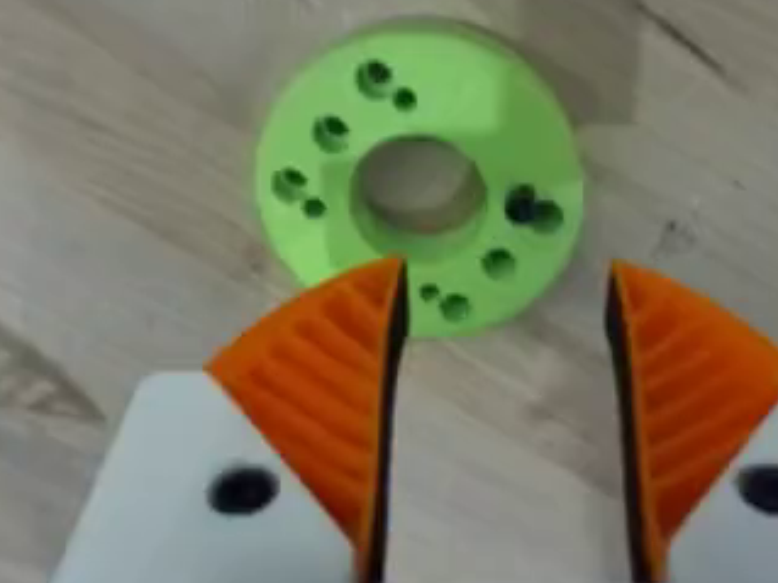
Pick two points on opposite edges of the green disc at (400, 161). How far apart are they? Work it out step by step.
Actual span ≈ 8.7 cm
Edges: (274, 103), (575, 243)
Apparent span = √((575 − 274)² + (243 − 103)²) = 332 px
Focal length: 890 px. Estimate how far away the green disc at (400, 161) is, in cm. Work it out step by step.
Depth = focal length × actual span ÷ apparent span = 890 × 8.7 ÷ 332 = 23.3 cm
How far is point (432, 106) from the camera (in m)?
0.225
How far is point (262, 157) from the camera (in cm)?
23.5
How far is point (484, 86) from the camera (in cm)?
22.3
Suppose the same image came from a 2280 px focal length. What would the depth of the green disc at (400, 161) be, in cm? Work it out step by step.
Depth = focal length × actual span ÷ apparent span = 2280 × 8.7 ÷ 332 = 59.7 cm
